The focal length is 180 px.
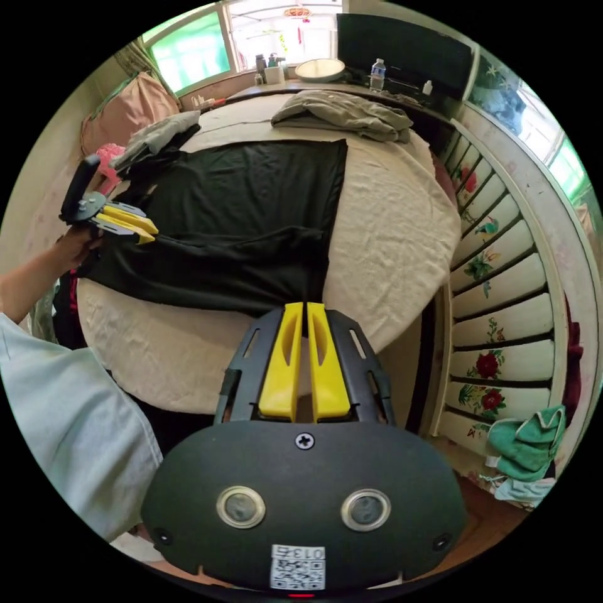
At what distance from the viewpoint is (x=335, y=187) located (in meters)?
0.276

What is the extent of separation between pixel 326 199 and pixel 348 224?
64 millimetres

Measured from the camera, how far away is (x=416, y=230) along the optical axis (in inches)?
9.77

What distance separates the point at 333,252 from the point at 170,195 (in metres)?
0.426

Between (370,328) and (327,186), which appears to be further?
(327,186)

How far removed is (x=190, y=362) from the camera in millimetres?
217

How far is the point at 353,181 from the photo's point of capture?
0.283m

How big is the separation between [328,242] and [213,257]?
17.2cm

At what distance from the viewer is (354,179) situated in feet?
0.933

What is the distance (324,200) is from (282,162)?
158 millimetres

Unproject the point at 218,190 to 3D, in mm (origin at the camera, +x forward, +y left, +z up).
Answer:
(294, 174, 240)

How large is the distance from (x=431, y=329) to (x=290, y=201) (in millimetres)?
1028

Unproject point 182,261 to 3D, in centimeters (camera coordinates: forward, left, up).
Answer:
(24.1, 19.5, 7.3)

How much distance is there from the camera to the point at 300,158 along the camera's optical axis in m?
0.307

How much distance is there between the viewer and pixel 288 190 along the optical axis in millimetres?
281

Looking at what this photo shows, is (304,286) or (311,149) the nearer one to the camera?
(304,286)

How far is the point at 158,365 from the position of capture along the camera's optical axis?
215 mm

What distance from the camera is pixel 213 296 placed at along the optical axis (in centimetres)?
23.1

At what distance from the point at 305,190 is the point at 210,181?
8.98 inches

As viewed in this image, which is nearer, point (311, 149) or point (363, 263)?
point (363, 263)

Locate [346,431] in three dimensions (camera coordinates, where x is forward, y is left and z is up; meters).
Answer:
(0.046, -0.014, -0.039)
